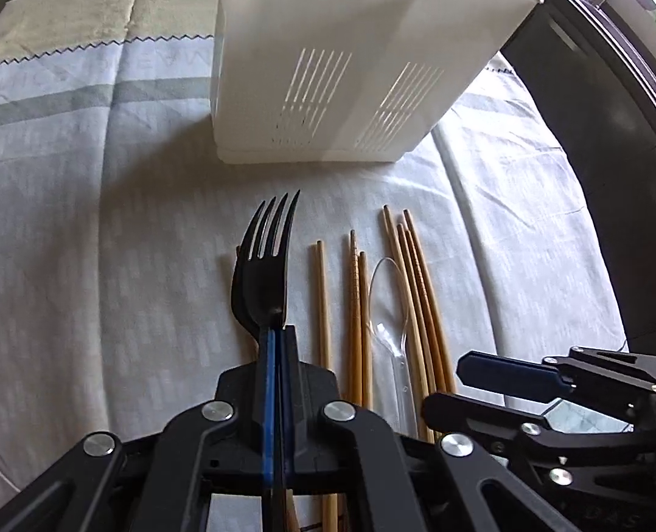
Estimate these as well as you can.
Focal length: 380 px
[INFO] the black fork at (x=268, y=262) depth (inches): 4.9
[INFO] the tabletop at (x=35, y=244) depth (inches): 6.3
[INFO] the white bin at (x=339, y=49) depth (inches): 5.6
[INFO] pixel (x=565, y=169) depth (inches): 13.7
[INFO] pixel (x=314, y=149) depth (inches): 8.6
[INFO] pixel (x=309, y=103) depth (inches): 6.9
